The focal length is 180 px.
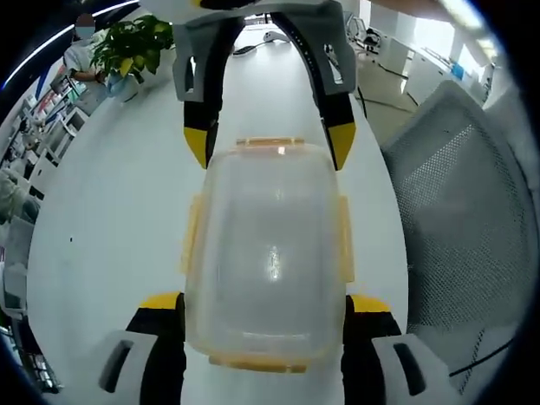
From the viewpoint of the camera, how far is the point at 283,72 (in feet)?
1.251

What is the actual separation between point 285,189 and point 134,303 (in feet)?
0.775

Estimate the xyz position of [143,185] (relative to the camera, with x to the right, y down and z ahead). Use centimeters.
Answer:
(-20.6, -3.1, 24.7)

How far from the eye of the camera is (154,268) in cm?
18.5

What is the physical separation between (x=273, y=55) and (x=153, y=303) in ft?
2.180

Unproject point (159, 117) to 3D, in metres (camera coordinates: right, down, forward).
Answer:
(-0.255, -0.201, 0.338)

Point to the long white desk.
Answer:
(104, 223)

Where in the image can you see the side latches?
(191, 235)

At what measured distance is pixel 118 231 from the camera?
21.3 centimetres

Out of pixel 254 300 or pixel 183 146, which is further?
pixel 183 146

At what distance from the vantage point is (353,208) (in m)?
0.203

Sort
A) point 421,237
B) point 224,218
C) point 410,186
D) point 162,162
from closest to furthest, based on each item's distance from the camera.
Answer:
point 224,218 < point 421,237 < point 410,186 < point 162,162

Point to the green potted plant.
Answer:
(134, 44)

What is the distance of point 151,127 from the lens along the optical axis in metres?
0.324

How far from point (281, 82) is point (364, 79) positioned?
240.8cm

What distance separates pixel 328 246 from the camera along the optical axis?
0.133m

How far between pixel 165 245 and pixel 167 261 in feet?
0.068

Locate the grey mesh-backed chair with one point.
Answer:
(464, 230)

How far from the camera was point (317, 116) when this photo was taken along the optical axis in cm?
28.4

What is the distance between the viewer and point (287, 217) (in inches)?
5.70
